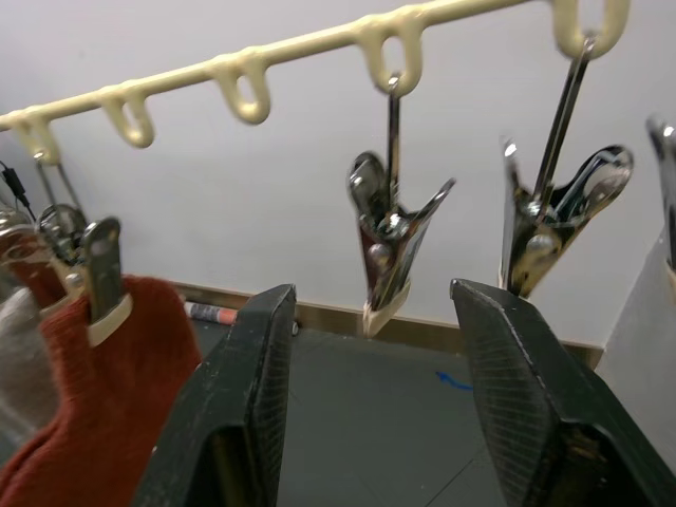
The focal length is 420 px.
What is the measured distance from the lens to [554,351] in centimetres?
7.1

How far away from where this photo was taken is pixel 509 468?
7.0 cm

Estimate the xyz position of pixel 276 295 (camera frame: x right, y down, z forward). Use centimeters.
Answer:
(-1.4, 1.1, 9.3)

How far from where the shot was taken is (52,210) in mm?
174

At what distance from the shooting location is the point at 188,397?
65 millimetres

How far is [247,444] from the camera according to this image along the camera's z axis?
6.1 centimetres

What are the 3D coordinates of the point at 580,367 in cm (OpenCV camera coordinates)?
(4.2, 2.1, 6.9)

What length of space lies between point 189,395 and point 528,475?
0.185ft

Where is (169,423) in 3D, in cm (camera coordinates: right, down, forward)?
(-2.6, 2.7, 6.2)

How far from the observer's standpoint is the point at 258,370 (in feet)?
0.221

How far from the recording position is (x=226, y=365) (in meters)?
0.069

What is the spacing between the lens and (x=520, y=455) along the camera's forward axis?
0.067 metres

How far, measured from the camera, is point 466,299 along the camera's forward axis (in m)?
0.096
